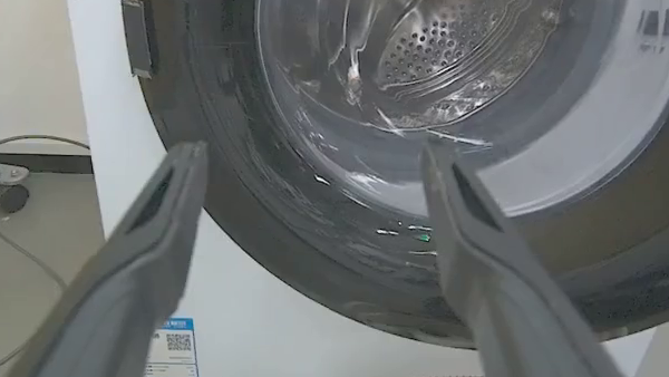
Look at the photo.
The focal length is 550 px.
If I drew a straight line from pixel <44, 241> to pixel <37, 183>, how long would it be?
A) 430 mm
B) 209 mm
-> B)
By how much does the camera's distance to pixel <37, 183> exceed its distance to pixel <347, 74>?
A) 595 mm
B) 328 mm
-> A)
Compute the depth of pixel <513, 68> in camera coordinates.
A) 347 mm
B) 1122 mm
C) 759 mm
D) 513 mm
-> D)
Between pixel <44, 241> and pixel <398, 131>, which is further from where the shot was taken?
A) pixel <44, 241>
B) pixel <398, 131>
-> A)
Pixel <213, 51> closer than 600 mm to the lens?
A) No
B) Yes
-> B)
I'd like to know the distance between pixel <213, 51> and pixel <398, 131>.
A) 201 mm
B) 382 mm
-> A)
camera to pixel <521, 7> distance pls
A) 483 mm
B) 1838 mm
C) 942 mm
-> A)
